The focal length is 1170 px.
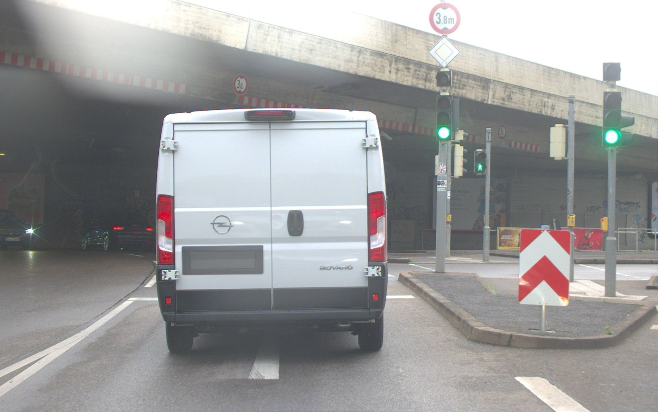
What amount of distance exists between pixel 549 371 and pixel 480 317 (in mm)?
2947

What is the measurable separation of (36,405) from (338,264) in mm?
2854

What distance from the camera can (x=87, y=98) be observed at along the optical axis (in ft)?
112

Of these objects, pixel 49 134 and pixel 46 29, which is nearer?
pixel 46 29

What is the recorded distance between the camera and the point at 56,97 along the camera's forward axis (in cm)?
3439

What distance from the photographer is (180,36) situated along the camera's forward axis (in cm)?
2883

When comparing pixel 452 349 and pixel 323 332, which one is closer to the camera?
pixel 323 332

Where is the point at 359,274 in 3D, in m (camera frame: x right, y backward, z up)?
(0.28, -9.88, -0.61)

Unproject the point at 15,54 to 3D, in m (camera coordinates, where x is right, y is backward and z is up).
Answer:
(-7.20, -27.19, 3.38)

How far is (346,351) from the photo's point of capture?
32.5 ft

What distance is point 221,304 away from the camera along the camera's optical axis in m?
9.85

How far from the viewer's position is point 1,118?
44.7 meters

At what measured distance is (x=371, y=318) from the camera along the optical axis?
9785mm

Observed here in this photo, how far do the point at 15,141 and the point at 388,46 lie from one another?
23.4 m

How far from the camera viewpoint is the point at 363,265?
32.3 feet

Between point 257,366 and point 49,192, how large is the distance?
50569mm

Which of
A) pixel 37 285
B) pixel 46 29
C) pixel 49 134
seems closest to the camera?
pixel 37 285

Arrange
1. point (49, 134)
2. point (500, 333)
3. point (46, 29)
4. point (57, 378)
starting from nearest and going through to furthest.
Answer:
1. point (57, 378)
2. point (500, 333)
3. point (46, 29)
4. point (49, 134)

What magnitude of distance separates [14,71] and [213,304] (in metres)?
20.7

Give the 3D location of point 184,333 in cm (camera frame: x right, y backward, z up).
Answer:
(-124, -1023, -114)

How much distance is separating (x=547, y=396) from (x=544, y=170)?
161ft

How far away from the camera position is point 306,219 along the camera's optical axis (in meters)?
9.84

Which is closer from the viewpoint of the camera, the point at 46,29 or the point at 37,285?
the point at 37,285
